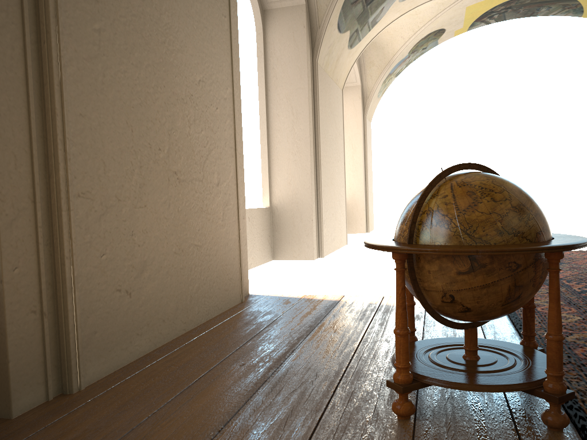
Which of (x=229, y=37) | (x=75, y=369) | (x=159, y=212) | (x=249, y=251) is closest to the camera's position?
(x=75, y=369)

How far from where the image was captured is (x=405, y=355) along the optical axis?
9.32ft

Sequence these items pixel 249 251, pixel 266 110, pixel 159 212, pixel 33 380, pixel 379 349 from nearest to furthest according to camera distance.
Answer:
pixel 33 380
pixel 379 349
pixel 159 212
pixel 249 251
pixel 266 110

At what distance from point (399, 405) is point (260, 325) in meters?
2.48

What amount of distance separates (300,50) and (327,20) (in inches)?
33.0

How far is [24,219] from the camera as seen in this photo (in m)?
3.18

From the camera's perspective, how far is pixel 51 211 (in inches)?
133

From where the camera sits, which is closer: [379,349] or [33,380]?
[33,380]

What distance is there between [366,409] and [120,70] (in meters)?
3.12

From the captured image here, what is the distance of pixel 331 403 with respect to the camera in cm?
312

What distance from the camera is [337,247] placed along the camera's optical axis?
41.4 ft

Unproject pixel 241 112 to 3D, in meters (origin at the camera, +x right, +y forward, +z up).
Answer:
(-0.70, 6.76, 1.57)

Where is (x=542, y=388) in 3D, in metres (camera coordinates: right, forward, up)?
(1.32, 2.70, -0.84)

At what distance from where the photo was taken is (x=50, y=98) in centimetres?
333

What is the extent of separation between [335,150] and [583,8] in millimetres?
11015

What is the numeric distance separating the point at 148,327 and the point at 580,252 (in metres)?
9.03

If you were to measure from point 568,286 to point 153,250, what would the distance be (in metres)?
5.22

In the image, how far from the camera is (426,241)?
2817mm

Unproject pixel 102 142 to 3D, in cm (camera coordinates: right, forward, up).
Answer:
(-143, 379, 65)

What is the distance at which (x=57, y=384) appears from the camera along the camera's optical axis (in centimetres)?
342

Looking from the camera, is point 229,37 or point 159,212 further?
point 229,37

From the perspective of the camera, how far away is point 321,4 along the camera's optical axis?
10.4 metres

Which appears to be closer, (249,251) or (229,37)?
(229,37)
